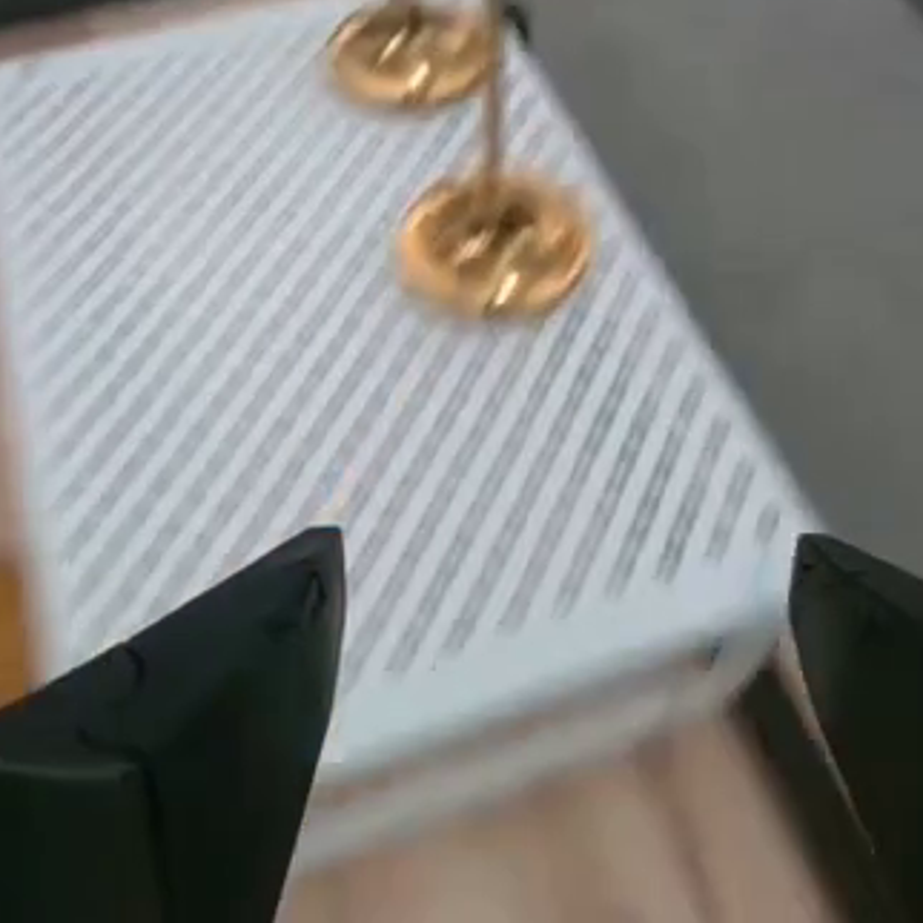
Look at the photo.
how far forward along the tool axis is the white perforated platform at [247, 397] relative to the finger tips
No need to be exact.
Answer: 18 centimeters
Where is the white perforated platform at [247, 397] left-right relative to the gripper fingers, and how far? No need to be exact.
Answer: left: 9 centimeters
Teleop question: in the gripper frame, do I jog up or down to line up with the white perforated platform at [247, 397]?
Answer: down
